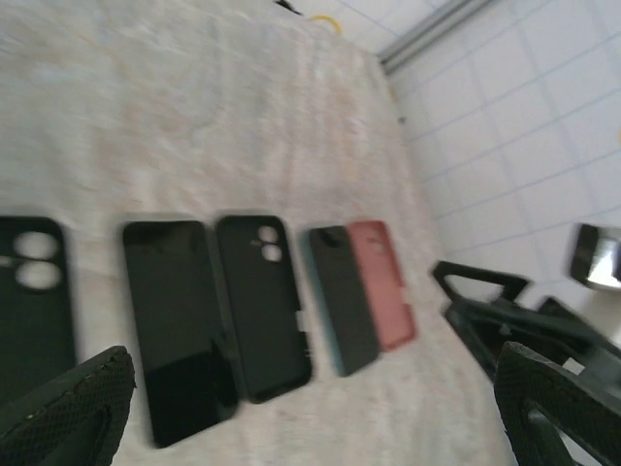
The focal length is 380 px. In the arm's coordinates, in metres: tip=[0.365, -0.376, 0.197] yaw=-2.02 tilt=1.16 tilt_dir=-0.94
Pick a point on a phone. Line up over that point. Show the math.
Phone: at (171, 262)
Going straight down, the gripper lands at: (74, 396)
Offset right in the picture ≈ 0.038 m
Offset up in the picture ≈ 0.088 m
Picture right, in the arm's axes = (cos(yaw), sin(yaw)) = (cos(-2.02), sin(-2.02)) = (-0.434, -0.901)
Picture up, in the arm's axes = (-sin(yaw), cos(yaw)) = (0.901, -0.434)
Move = offset right × picture right + offset up × picture up = 0.038 × (-0.434, -0.901) + 0.088 × (0.901, -0.434) = (0.063, -0.072) m
Target = tip + move = (0.365, -0.376) + (0.063, -0.072) = (0.428, -0.448) m
Length of the move = √(0.063² + (-0.072)²) = 0.096 m
Lined up to begin with (within 0.02 m)? 0.096 ≥ 0.02, so no
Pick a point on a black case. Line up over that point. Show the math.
Black case: at (345, 311)
Going straight down, the gripper lands at: (74, 396)
Offset right in the picture ≈ 0.221 m
Offset up in the picture ≈ 0.087 m
Picture right, in the arm's axes = (cos(yaw), sin(yaw)) = (cos(-2.02), sin(-2.02)) = (-0.434, -0.901)
Picture up, in the arm's axes = (-sin(yaw), cos(yaw)) = (0.901, -0.434)
Move = offset right × picture right + offset up × picture up = 0.221 × (-0.434, -0.901) + 0.087 × (0.901, -0.434) = (-0.018, -0.237) m
Target = tip + move = (0.365, -0.376) + (-0.018, -0.237) = (0.347, -0.613) m
Length of the move = √((-0.018)² + (-0.237)²) = 0.238 m
Lined up to begin with (within 0.02 m)? 0.238 ≥ 0.02, so no
